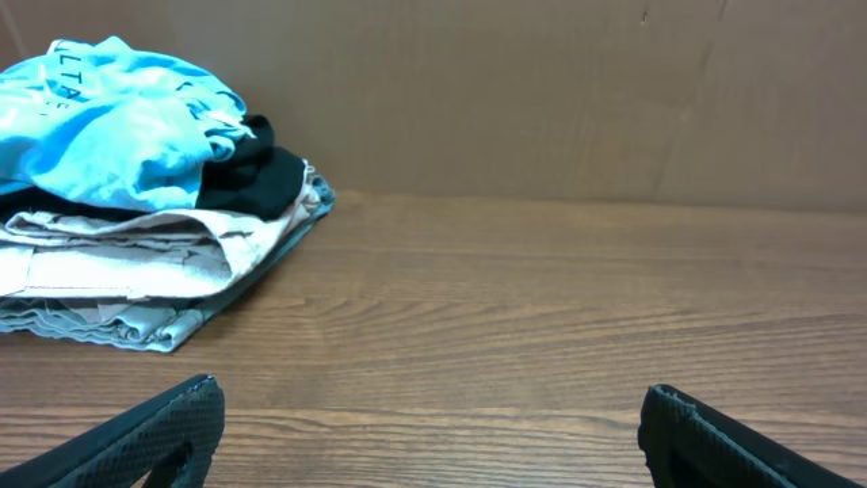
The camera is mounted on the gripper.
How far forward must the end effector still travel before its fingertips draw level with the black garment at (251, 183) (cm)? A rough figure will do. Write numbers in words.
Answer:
thirty-one centimetres
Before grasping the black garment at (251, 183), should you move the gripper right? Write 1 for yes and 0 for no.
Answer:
0
